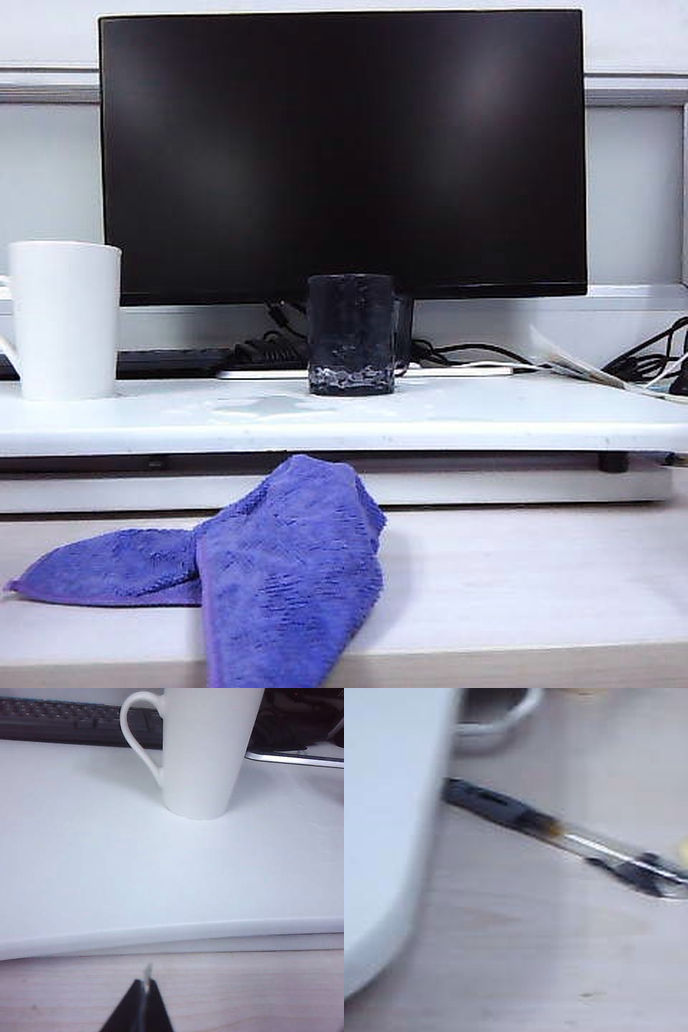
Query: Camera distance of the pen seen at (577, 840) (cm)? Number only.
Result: 33.4
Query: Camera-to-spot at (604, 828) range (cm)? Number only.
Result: 34.2
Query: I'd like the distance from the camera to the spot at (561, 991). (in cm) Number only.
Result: 27.6
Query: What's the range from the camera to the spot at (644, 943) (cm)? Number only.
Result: 29.2
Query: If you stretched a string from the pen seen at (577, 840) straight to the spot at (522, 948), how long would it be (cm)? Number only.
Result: 6.3
